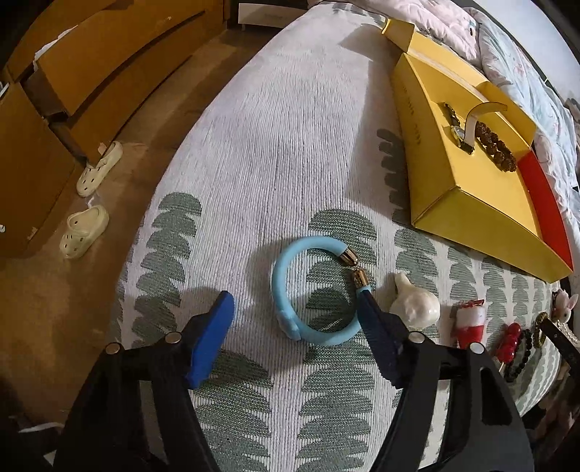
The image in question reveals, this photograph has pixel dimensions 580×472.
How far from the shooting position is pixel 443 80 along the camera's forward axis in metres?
0.209

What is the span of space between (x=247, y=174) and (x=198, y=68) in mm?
1083

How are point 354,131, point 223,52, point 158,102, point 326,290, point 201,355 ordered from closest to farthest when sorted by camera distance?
point 201,355 < point 326,290 < point 354,131 < point 158,102 < point 223,52

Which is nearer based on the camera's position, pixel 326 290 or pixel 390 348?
pixel 390 348

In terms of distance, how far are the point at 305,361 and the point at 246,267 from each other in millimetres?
64

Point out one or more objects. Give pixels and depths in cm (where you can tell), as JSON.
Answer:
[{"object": "light blue bracelet", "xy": [290, 291]}, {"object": "yellow box", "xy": [435, 120], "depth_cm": 12.6}, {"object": "watch", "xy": [459, 133], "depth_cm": 20.1}, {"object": "brown bead bracelet", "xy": [495, 149]}]

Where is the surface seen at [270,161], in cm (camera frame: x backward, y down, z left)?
(-16.1, -5.7, 1.5)

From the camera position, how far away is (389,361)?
69mm

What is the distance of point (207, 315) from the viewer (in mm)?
87

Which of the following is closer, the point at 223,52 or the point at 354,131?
the point at 354,131

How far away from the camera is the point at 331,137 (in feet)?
0.557

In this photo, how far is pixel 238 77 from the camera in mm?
220

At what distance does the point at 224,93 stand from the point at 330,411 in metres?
0.298

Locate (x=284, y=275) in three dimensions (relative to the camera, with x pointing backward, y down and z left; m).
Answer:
(-0.121, 0.021, 0.004)

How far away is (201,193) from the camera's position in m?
0.155

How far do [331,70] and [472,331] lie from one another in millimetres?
303

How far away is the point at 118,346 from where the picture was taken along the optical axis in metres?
0.061

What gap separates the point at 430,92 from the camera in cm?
23.7
